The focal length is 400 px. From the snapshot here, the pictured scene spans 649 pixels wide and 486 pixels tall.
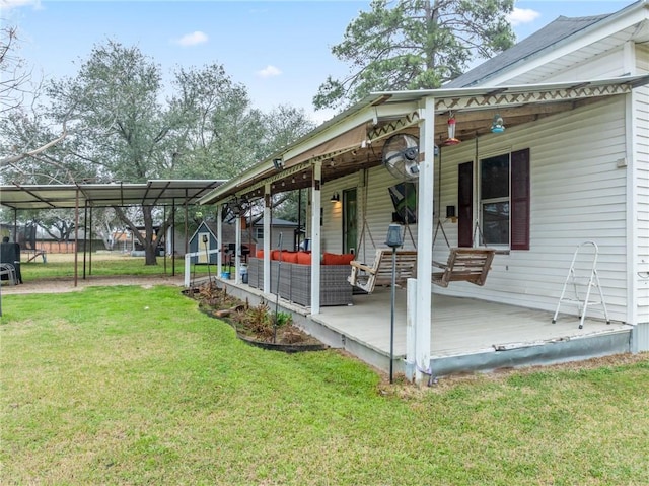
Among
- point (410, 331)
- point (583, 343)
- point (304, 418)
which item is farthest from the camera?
point (583, 343)

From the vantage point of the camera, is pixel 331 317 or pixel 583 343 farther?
pixel 331 317

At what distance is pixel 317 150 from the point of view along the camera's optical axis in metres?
4.38

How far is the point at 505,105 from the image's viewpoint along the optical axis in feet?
11.8

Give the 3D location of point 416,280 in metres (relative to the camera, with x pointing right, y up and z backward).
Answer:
(0.73, -0.30, -3.22)

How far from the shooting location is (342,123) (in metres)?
3.84

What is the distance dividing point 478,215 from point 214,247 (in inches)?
645

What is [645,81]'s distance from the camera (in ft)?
13.2

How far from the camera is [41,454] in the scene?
230 cm

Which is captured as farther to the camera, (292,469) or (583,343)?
(583,343)

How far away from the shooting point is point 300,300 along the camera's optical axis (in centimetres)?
556

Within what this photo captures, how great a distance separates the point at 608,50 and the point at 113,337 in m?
6.60

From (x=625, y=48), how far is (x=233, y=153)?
50.9 feet

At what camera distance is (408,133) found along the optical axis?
4262 mm

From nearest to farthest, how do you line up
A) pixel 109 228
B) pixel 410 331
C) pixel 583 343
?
pixel 410 331 → pixel 583 343 → pixel 109 228

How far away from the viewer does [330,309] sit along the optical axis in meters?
5.28

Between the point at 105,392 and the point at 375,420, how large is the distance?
2.15 meters

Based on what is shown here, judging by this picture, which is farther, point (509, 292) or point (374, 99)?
point (509, 292)

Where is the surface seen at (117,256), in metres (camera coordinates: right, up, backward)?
(-15.71, -1.00, -30.48)

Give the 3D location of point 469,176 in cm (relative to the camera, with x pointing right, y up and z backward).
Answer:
(222, 103, -617)

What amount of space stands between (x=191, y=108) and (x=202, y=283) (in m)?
11.5

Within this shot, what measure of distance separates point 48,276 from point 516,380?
13955mm

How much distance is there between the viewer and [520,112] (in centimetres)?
414
